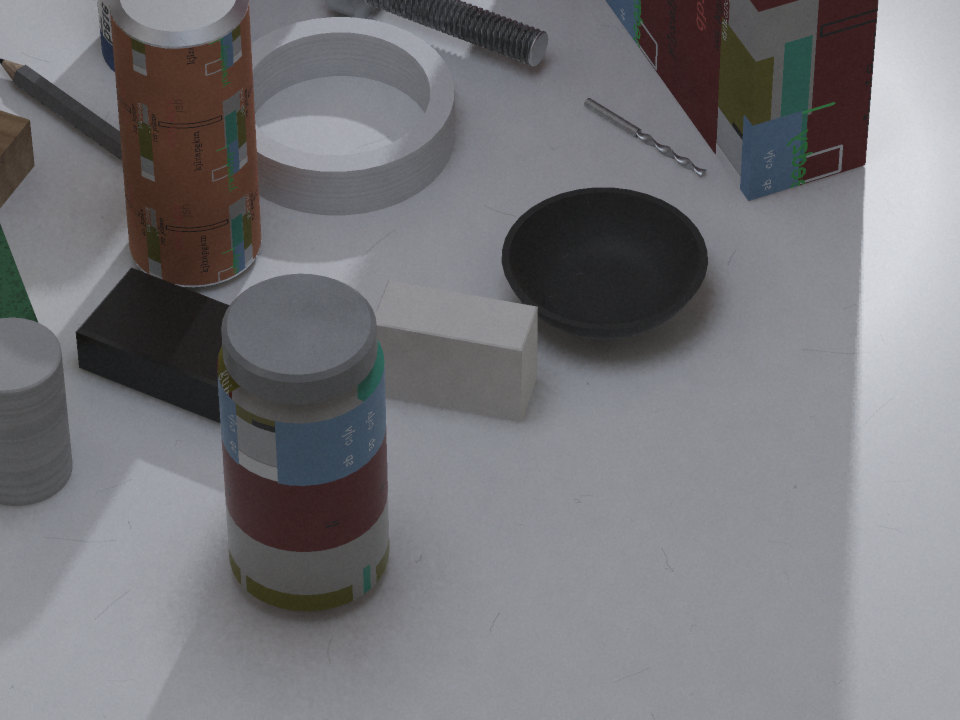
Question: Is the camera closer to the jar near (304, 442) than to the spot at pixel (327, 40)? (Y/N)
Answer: Y

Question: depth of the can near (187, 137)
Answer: Approximately 1.69 m.

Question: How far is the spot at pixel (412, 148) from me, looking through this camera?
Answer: That's 1.78 m.

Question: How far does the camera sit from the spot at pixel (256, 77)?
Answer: Roughly 1.82 m from the viewpoint.

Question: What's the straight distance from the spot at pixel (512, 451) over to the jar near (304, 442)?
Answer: About 0.15 m.

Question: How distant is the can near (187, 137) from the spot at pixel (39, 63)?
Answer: About 0.18 m apart.

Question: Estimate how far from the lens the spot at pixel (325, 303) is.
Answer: Approximately 1.57 m.

